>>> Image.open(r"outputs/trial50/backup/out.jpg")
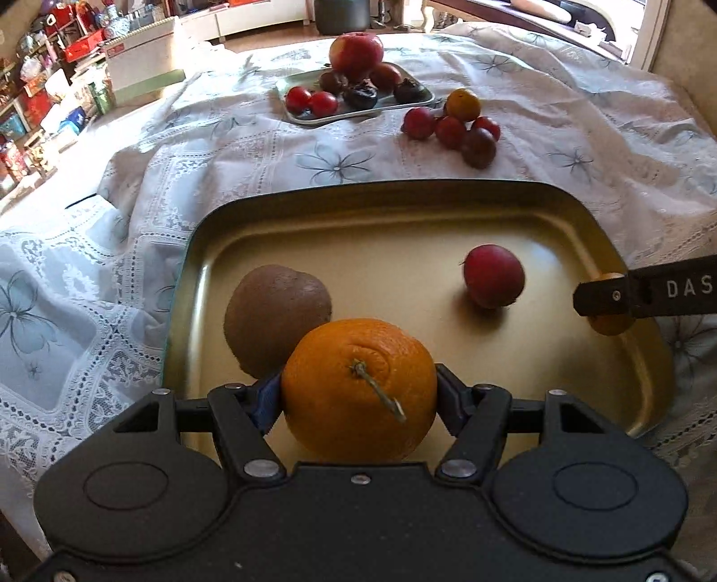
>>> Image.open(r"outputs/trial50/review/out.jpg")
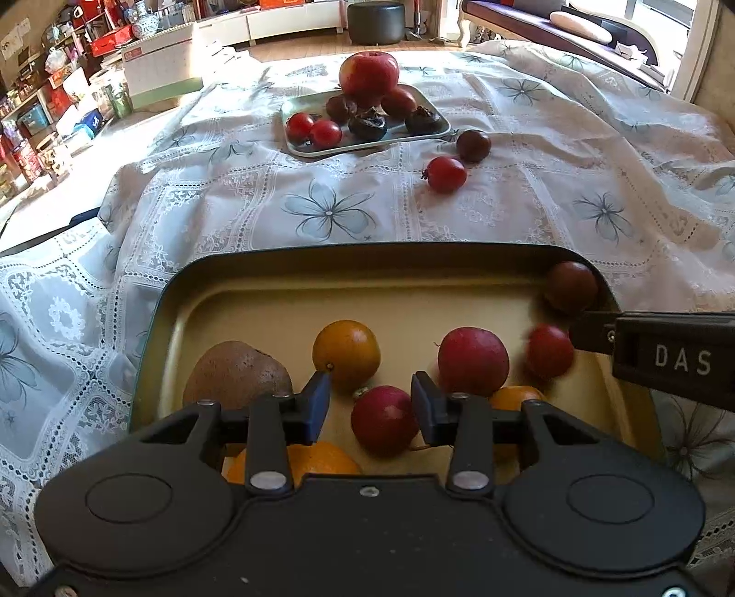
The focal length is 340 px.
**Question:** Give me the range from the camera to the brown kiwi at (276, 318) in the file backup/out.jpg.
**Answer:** 6.5 in, roughly.

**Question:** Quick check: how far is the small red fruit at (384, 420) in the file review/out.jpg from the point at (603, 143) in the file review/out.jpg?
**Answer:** That's roughly 16.0 in.

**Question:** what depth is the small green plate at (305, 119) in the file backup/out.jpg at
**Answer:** Maybe 13.7 in.

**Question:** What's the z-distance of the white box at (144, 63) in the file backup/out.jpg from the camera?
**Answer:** It's 23.8 in away.

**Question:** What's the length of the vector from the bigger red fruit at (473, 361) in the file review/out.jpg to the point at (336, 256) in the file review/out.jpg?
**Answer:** Just about 4.3 in.

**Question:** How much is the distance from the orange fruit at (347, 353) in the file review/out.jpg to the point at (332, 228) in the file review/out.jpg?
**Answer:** My estimate is 4.9 in.

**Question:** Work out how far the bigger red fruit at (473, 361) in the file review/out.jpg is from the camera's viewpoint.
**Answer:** 6.8 in from the camera.

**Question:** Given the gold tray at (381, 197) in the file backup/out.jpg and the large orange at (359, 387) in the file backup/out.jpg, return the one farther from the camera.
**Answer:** The gold tray.

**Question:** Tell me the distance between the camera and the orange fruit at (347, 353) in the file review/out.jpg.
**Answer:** Approximately 7.0 in.

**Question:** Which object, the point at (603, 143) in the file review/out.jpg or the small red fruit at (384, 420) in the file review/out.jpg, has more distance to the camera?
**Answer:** The point at (603, 143) in the file review/out.jpg is deeper.

